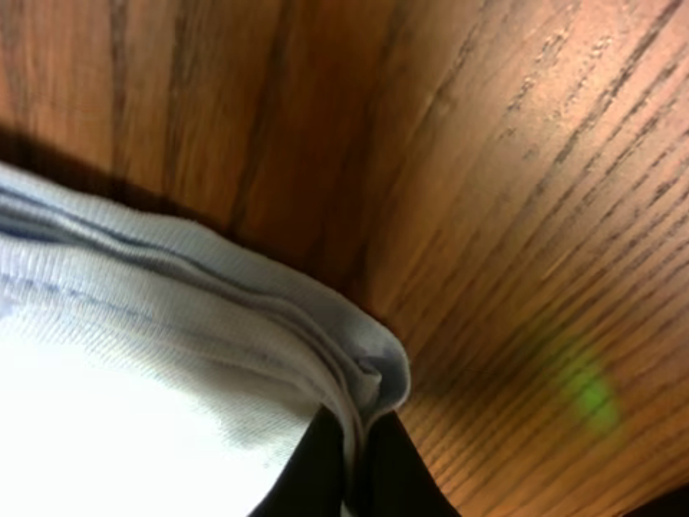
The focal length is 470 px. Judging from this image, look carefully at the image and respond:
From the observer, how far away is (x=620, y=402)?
0.103 m

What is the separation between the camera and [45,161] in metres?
0.066

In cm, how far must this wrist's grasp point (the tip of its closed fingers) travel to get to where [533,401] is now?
4.1

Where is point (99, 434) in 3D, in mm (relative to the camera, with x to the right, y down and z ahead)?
(-58, 41, 110)

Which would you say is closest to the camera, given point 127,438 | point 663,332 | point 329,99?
point 329,99

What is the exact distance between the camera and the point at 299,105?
0.199 feet

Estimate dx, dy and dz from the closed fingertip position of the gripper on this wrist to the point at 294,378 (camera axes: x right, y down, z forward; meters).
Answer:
(-0.012, -0.011, -0.002)

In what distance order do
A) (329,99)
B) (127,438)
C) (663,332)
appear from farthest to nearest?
1. (127,438)
2. (663,332)
3. (329,99)

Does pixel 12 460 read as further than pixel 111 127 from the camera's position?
Yes

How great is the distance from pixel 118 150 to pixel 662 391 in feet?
0.380

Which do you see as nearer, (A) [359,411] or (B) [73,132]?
(B) [73,132]

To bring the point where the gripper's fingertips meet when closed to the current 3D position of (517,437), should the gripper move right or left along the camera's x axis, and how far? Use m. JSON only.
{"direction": "right", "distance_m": 0.040}

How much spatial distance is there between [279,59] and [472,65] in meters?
0.024

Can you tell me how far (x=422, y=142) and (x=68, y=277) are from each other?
0.062 m

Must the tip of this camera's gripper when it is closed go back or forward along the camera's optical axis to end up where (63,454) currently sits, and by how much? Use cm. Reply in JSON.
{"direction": "forward", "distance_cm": 2.2}

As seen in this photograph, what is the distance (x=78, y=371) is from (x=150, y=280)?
0.031 metres

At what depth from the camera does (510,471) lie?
0.123 meters

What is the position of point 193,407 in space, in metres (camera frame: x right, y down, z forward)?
(-0.033, 0.032, 0.101)

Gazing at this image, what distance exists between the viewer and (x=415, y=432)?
111mm

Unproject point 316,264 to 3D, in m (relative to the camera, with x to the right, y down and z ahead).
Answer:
(-0.005, 0.001, 0.078)

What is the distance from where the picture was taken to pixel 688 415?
4.18 inches

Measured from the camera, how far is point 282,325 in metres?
0.085

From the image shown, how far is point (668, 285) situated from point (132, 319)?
0.095 metres

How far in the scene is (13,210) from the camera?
7.2 cm

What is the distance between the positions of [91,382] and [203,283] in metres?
0.038

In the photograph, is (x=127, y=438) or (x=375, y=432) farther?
(x=127, y=438)

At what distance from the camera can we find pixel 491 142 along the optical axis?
0.064m
